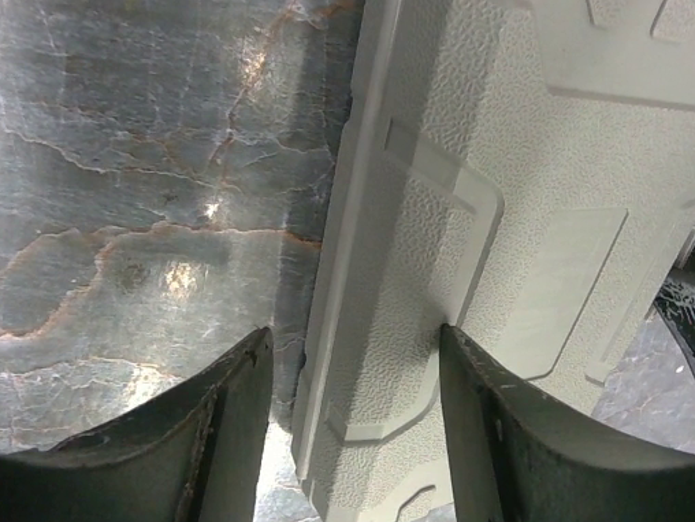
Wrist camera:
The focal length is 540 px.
When the spot at (x=33, y=448) and the spot at (x=391, y=263) are compared by distance to the camera, the closer is the spot at (x=391, y=263).
The photo places the spot at (x=289, y=115) at a depth of 0.15 meters.
Comparing the spot at (x=178, y=428) and the spot at (x=158, y=40), the more distant object is the spot at (x=158, y=40).
The camera sees the spot at (x=552, y=74) at a depth of 0.12 meters.
From the lens, the spot at (x=133, y=343) is about 0.16 meters away.
The spot at (x=158, y=40) and the spot at (x=552, y=74) are 0.09 meters apart.
